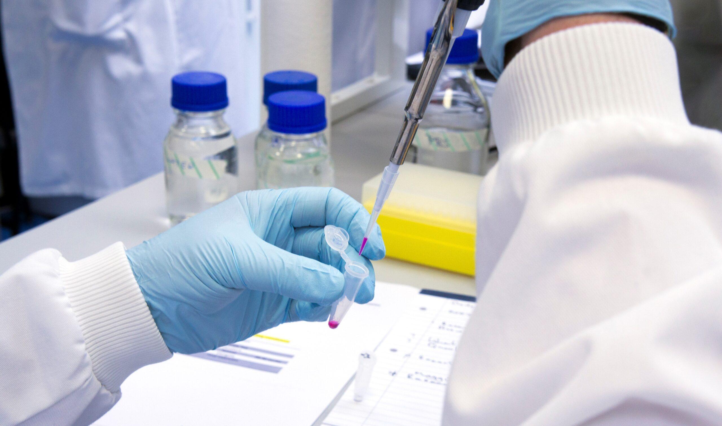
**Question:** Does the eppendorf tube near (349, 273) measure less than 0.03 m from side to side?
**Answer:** Yes

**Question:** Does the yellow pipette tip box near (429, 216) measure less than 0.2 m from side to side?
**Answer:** Yes

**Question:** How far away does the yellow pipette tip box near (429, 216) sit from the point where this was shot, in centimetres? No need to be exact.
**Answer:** Roughly 73 cm.

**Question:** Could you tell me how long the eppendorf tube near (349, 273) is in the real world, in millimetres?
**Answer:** About 57 mm.

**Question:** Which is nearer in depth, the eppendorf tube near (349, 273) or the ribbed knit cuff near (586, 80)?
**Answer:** The ribbed knit cuff is nearer the lens.

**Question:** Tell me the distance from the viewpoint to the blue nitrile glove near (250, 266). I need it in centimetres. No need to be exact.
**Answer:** 54 cm.

